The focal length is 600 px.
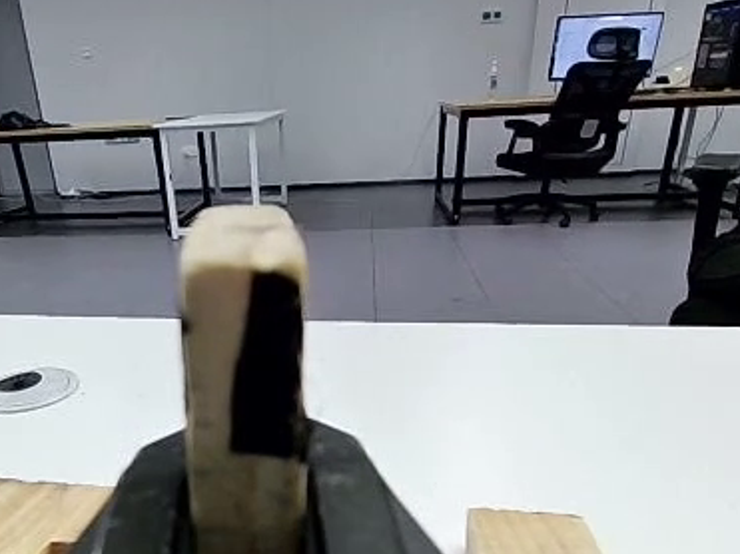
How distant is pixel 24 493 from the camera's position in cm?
19.2

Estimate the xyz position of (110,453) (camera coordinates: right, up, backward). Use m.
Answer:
(-0.135, -0.091, -0.291)

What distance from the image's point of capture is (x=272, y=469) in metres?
0.06

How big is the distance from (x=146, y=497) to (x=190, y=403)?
1.5cm

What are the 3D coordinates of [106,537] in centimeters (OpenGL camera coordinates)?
(-2.8, -2.8, -5.8)

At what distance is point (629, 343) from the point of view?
1.353 feet

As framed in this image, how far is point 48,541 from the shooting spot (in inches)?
6.68

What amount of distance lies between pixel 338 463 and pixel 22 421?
32.4 centimetres

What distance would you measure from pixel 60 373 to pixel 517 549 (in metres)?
0.31

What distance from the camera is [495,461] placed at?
0.29m

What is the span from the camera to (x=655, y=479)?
0.909ft

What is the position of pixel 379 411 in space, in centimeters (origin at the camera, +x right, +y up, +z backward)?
(0.6, -7.5, -33.2)

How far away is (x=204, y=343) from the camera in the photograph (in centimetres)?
5.9

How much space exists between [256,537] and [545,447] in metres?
0.27

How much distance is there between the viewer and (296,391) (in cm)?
6.0

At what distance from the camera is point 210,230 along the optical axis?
0.217 feet
